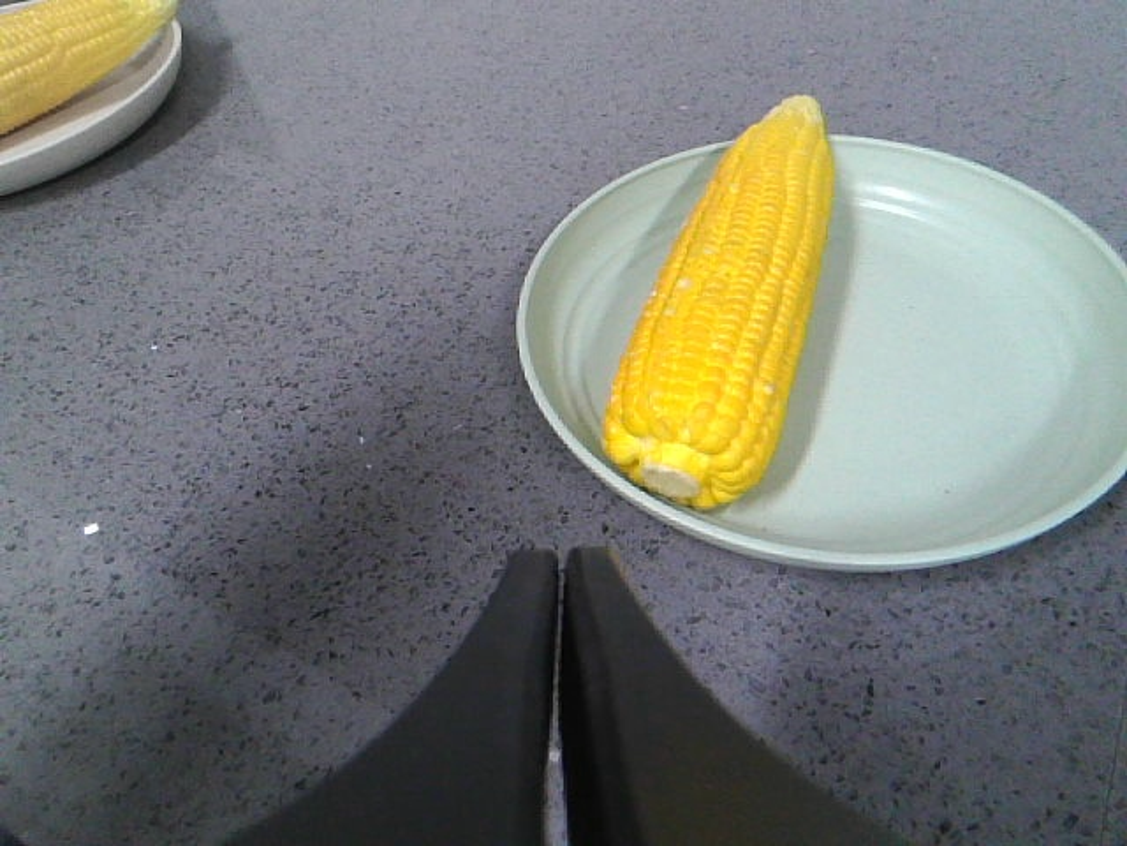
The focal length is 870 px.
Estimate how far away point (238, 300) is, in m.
0.340
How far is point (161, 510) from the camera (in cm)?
27.7
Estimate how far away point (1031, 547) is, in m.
0.249
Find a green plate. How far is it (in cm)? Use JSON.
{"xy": [957, 422], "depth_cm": 27.8}
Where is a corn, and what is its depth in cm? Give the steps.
Position in the image: (710, 360)
Edges: (659, 278), (807, 315)
Size in pixels = sqrt((807 - 659)^2 + (315 - 278)^2) = 153 px
Real size: about 4.8 cm
Depth = focal length * real size / size in pixels = 870 * 4.8 / 153 = 27.3 cm
